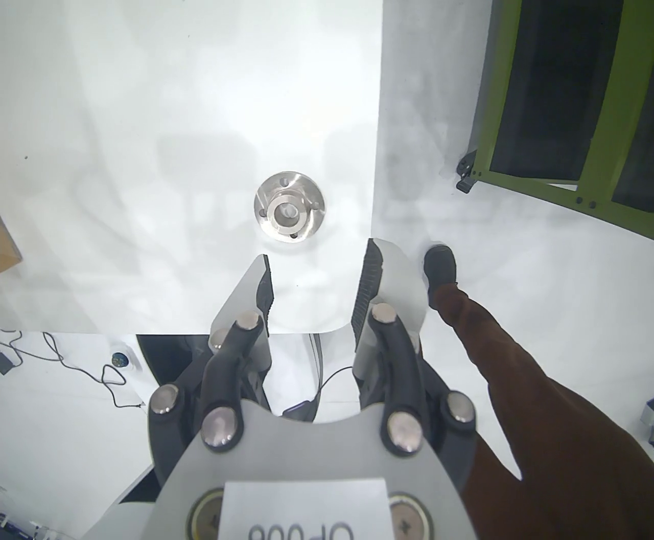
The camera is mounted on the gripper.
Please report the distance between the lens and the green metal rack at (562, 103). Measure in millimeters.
Roughly 529 millimeters
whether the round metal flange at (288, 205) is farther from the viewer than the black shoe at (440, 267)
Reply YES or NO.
NO
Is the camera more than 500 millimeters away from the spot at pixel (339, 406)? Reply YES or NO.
YES
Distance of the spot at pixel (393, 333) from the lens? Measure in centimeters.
Roughly 7.8 centimeters
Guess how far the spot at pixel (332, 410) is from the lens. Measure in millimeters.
Roughly 1238 millimeters
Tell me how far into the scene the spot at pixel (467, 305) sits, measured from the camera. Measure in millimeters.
Roughly 728 millimeters
